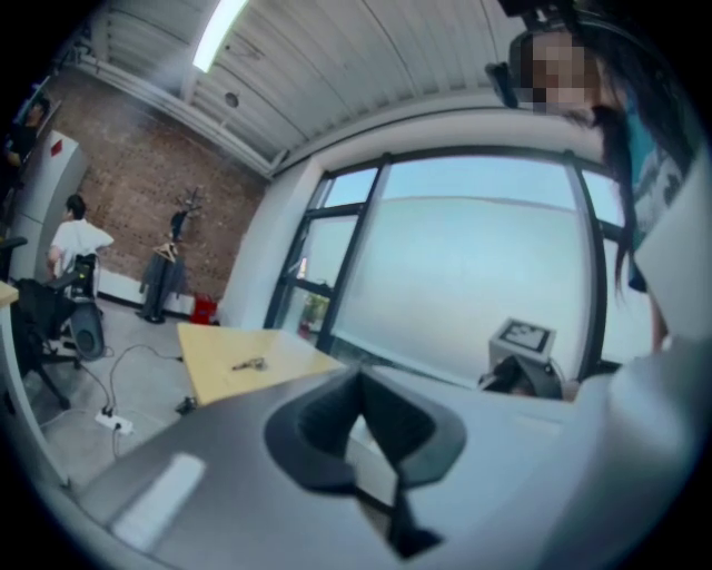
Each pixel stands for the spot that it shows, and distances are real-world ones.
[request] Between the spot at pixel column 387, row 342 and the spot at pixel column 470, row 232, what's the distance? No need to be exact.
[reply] 97 centimetres
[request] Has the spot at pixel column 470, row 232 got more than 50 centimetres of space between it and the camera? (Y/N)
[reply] Y
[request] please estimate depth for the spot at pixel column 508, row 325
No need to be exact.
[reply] 17 centimetres
